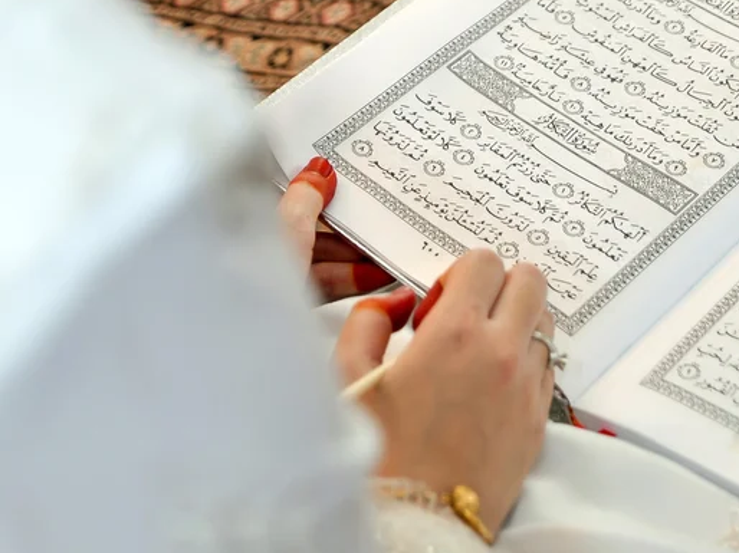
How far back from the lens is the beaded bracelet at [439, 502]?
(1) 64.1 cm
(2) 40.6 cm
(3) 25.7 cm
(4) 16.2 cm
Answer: 1
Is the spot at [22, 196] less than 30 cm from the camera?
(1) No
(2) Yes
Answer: 1
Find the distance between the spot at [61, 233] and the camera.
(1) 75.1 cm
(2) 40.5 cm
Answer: 2
